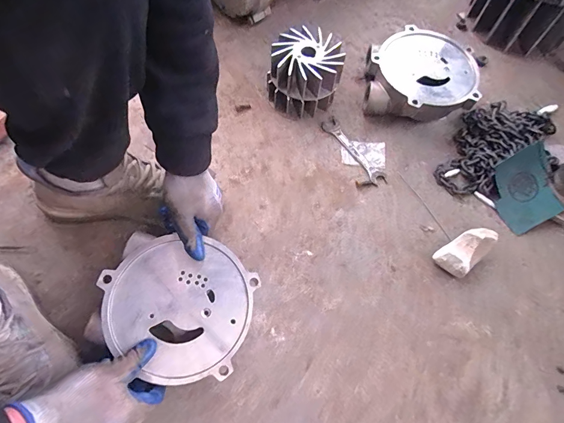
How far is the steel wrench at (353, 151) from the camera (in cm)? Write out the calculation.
Opposite edges: (321, 123), (377, 186)
Actual size across the view ≈ 16.5 cm
Apparent size = √((377 - 321)² + (186 - 123)²) = 84 px
Focal length ≈ 350 px
Distance = focal length × actual size / apparent size = 350 × 16.5 / 84 = 68.8 cm
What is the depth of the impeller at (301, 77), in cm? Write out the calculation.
Opposite edges: (302, 24), (302, 117)
Actual size across the view ≈ 18.5 cm
Apparent size = 117 - 24 = 93 px
Distance = focal length × actual size / apparent size = 350 × 18.5 / 93 = 69.6 cm
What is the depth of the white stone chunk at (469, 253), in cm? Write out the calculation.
Opposite edges: (487, 228), (445, 271)
Actual size across the view ≈ 10.1 cm
Apparent size = √((487 - 445)² + (271 - 228)²) = 60 px
Distance = focal length × actual size / apparent size = 350 × 10.1 / 60 = 58.9 cm
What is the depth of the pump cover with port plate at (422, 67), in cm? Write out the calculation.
Opposite edges: (364, 73), (479, 73)
Actual size across the view ≈ 23.4 cm
Apparent size = 479 - 364 = 115 px
Distance = focal length × actual size / apparent size = 350 × 23.4 / 115 = 71.2 cm
